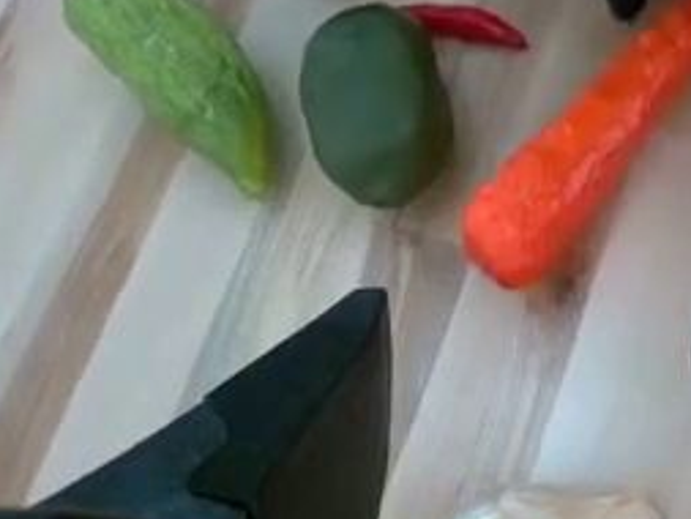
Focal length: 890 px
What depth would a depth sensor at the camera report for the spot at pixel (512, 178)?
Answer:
It's roughly 0.282 meters from the lens.
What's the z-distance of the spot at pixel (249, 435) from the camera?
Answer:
Roughly 0.072 meters.
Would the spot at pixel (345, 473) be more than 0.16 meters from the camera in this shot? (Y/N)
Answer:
N
